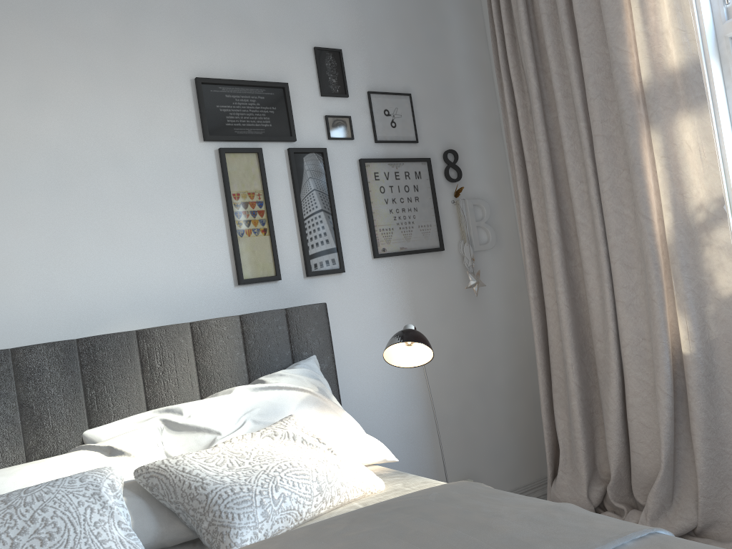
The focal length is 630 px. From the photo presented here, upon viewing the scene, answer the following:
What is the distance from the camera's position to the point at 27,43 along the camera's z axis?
2.02 meters

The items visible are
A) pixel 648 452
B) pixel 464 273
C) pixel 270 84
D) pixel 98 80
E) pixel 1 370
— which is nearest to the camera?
pixel 1 370

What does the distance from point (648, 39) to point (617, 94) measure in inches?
7.6

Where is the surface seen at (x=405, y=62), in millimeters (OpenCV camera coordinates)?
(176, -990, 2807)

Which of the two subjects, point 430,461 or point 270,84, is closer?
point 270,84

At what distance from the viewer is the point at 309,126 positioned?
8.27 ft

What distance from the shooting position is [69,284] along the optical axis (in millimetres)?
2007

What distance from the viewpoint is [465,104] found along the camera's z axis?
117 inches

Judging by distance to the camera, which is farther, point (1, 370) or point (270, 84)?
point (270, 84)

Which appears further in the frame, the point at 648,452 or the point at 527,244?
the point at 527,244

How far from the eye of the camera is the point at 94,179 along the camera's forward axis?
2077 millimetres

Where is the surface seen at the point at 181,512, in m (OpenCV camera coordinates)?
(-0.41, 0.50, 1.40)

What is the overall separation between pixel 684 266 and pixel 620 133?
0.54 meters

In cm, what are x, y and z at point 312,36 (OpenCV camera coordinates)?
(-22, -101, 257)

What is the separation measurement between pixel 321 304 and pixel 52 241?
0.90 metres

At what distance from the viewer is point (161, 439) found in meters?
1.79

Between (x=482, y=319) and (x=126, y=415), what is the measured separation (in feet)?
5.27

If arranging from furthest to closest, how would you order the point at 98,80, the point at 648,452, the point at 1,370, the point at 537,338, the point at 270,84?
1. the point at 537,338
2. the point at 270,84
3. the point at 648,452
4. the point at 98,80
5. the point at 1,370

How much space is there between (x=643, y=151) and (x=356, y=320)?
1.21m

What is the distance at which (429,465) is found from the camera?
2.65m

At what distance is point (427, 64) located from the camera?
9.42 feet

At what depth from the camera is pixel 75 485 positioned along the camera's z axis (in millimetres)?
1334

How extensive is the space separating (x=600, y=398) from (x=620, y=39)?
133 cm
